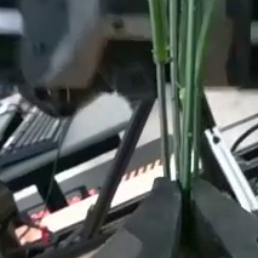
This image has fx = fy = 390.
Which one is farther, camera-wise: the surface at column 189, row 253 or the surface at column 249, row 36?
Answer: the surface at column 249, row 36
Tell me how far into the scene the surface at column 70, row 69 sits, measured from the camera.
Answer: roughly 0.170 metres
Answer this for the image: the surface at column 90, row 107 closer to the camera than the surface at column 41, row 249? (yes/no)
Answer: no
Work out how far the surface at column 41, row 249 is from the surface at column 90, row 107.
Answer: roughly 0.580 metres
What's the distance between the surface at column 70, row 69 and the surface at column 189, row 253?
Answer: roughly 0.102 metres
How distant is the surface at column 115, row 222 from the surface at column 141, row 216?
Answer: roughly 0.564 metres
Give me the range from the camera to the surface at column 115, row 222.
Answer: roughly 0.629 metres
